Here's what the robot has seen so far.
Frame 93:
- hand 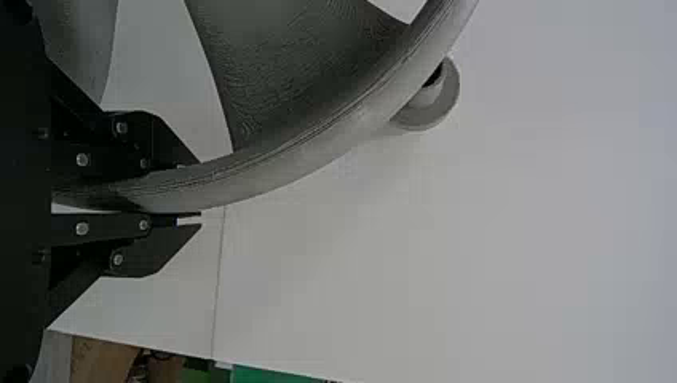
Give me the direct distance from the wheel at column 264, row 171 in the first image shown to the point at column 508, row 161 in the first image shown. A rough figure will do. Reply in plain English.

About 31 cm.

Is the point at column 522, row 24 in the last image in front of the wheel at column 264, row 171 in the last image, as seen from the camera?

No

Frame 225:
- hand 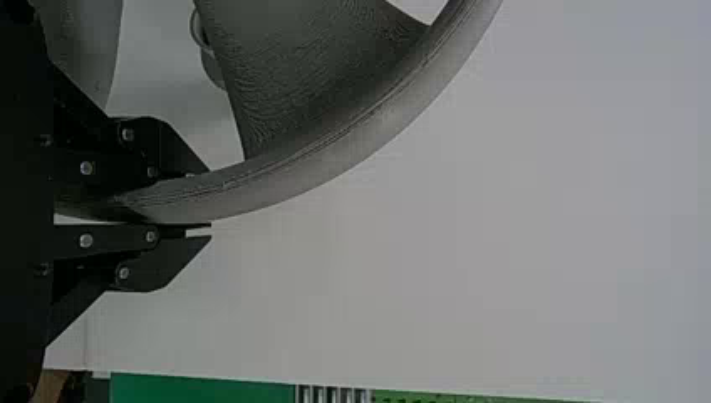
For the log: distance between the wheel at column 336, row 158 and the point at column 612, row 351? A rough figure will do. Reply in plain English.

Roughly 35 cm.

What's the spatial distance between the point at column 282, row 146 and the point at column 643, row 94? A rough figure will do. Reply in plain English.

The distance is about 36 cm.

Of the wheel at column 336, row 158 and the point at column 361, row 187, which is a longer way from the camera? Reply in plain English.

The point at column 361, row 187 lies farther out.

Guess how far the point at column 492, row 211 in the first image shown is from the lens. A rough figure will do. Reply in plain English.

Depth: 35 cm.

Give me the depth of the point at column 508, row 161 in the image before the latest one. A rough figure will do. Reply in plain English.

35 cm from the camera.

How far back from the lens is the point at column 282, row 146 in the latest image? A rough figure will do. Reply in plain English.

Its depth is about 11 cm.

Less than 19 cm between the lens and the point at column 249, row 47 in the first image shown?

Yes

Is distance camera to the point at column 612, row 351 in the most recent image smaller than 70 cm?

Yes

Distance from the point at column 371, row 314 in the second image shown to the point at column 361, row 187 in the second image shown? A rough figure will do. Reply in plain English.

Looks like 12 cm.

